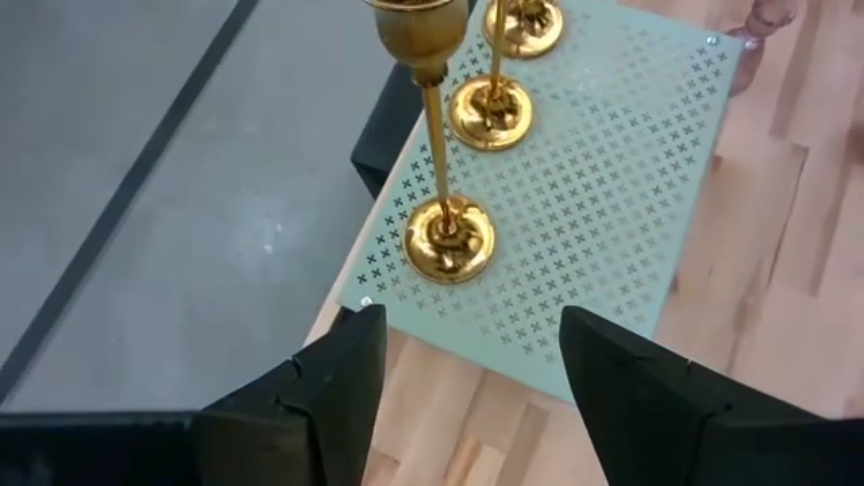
> So how far away from us is the gold candle stick holder near x=490, y=101 in this picture? Report lengths in inches.
~13.2 in.
> Which way is the gold candle stick holder near x=490, y=101 from the gripper, left or right?
Right.
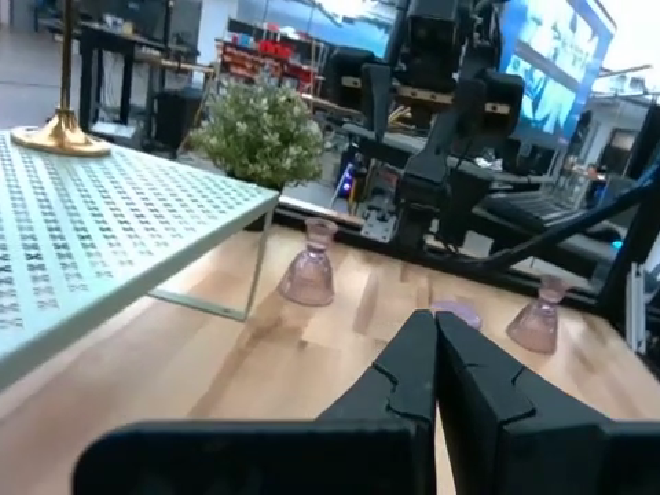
> So how far away from us is the gold candle stick holder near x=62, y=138 in this picture? Report lengths in inches.
~13.8 in.
> Which way is the gold candle stick holder from the gripper, left or right?
Left.
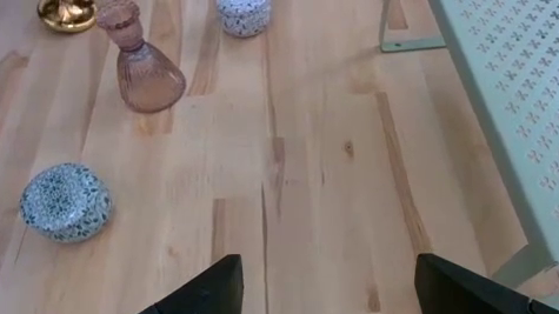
> So how far away from us is the small patterned jar near x=66, y=204 in this picture? Report lengths in inches.
~11.7 in.
> Which way is the small patterned jar near x=66, y=204 from the gripper, left or right?
Left.
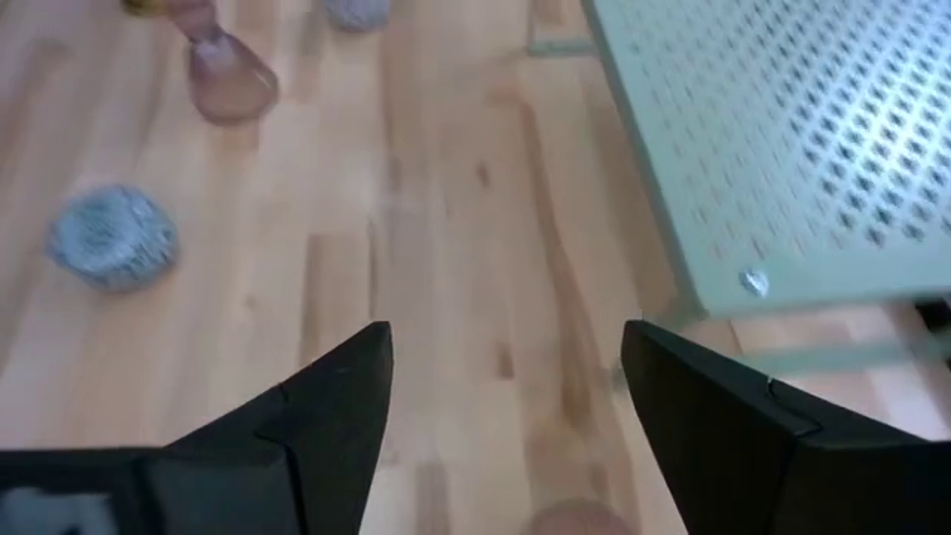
> So how far away from us is the small patterned jar near x=113, y=237 in this picture? Report lengths in inches.
~11.4 in.
> Which way is the small patterned jar near x=113, y=237 from the gripper, left or right?
Left.
